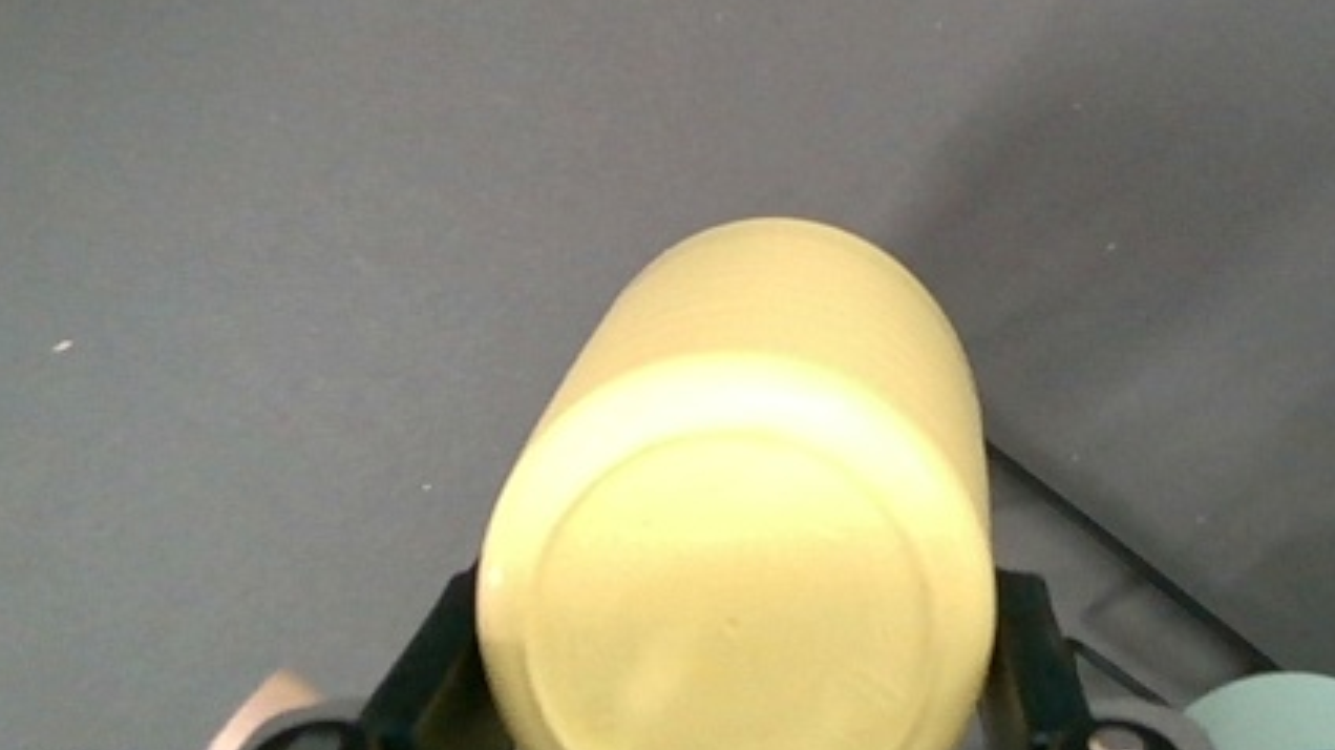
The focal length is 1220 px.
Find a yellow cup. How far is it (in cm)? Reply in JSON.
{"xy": [741, 578], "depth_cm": 13.3}
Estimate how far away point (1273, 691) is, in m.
0.250
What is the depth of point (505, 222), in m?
0.337
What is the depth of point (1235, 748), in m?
0.230
